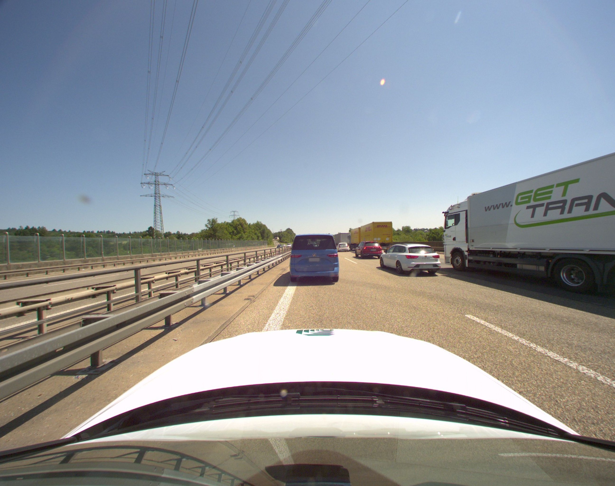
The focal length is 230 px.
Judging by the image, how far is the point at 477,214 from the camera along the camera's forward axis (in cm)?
1034

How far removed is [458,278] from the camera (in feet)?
30.7

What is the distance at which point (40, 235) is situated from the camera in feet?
67.3

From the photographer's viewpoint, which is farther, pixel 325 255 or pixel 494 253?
pixel 494 253

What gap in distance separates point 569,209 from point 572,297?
249 centimetres

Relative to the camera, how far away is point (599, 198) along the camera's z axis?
597 centimetres

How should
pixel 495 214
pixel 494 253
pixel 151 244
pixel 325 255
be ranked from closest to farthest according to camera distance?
pixel 325 255 < pixel 495 214 < pixel 494 253 < pixel 151 244

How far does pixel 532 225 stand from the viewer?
7820 mm

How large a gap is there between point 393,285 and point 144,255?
119ft

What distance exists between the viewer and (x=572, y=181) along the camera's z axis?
6.62 meters

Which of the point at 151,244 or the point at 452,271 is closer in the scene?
the point at 452,271

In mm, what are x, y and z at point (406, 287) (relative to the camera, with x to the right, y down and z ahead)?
(3084, 1488, 7508)

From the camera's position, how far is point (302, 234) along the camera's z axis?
9013 millimetres

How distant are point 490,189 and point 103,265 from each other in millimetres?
35544

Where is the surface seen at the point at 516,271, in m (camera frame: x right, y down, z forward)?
(7.50, 1.09, 8.42)

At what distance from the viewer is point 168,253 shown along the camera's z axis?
38.2 meters

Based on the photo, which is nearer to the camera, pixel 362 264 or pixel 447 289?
pixel 447 289

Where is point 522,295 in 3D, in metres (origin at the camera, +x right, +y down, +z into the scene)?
(5.75, 1.45, 6.29)

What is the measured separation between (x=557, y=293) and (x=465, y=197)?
18.3ft

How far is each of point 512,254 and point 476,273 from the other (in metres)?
1.59

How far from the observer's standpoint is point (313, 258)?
853cm

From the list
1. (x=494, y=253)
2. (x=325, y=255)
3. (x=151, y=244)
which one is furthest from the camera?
(x=151, y=244)

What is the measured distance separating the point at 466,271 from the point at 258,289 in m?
10.2
